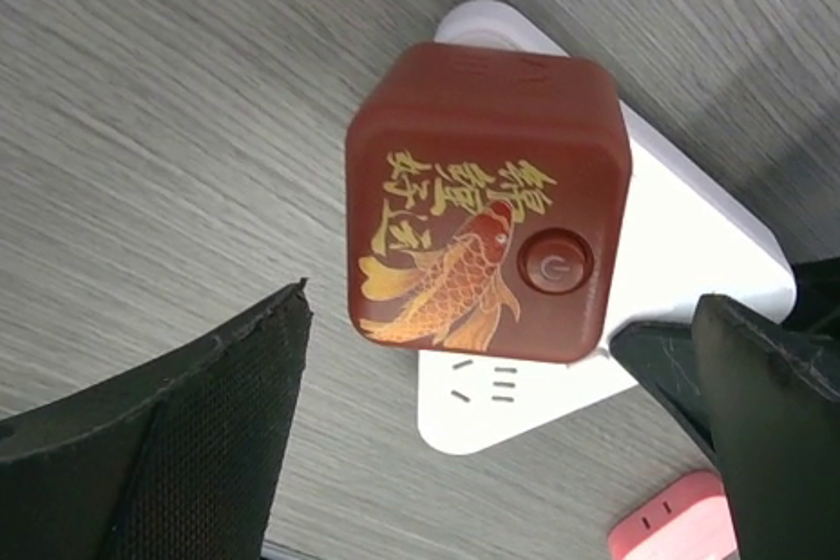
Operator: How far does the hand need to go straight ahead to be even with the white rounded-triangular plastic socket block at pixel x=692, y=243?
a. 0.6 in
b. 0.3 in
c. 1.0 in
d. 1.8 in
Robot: d
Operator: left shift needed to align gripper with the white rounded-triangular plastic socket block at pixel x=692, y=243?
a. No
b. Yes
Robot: a
